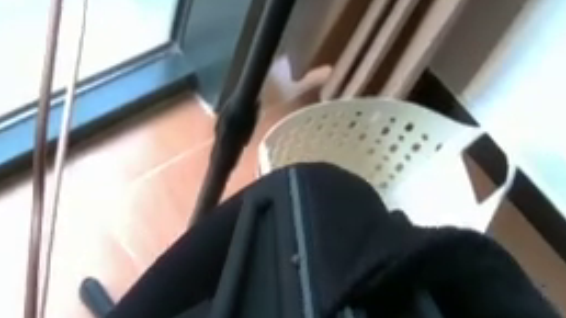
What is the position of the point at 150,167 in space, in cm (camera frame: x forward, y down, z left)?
(144.5, 1.8, 27.0)

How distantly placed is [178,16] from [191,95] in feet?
0.55

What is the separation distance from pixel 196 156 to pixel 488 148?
604 mm

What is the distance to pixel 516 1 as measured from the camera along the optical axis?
1.37m

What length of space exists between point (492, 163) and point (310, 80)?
1.411 feet

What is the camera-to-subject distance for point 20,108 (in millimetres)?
1407

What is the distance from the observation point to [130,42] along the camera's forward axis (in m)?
1.54

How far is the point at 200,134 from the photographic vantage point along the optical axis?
1518 mm

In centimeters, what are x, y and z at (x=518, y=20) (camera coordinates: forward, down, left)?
(138.7, -25.7, -43.8)

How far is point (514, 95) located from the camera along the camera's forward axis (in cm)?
146.2

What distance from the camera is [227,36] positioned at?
1.44 metres

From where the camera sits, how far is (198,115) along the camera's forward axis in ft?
5.05

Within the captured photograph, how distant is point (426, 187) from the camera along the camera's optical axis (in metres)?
1.34

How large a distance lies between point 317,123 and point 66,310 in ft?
1.83

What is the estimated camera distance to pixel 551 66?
1.38 metres

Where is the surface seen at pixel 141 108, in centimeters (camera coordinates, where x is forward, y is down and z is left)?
(150.1, -10.5, 29.8)
